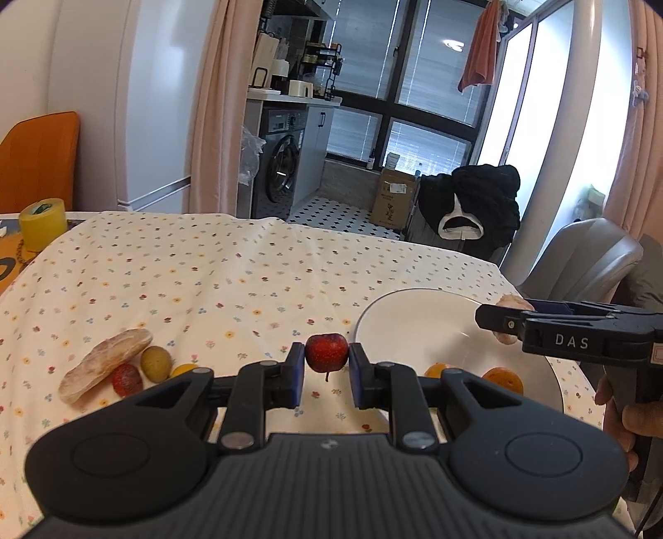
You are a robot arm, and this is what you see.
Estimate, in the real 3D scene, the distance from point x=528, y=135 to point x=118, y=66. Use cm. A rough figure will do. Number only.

184

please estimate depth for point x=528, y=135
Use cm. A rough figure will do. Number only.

129

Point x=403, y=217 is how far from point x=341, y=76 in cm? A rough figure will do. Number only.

141

